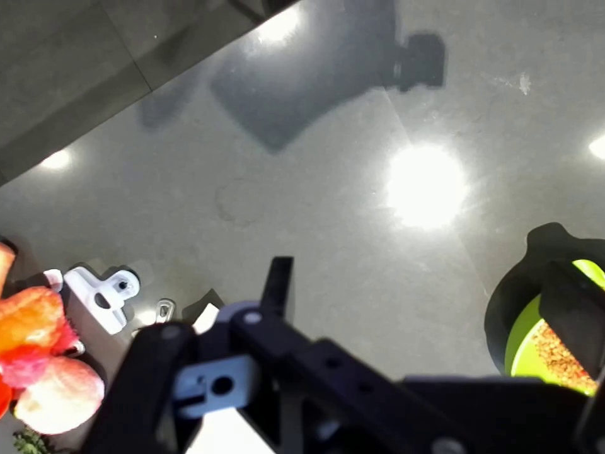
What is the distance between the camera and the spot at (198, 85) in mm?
477 mm
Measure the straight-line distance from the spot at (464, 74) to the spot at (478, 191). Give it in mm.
116 mm
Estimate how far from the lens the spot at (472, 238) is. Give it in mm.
471 mm
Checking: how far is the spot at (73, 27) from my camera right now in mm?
1434 mm
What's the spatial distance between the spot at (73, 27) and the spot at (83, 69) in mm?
120 mm
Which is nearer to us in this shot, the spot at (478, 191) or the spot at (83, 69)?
the spot at (478, 191)
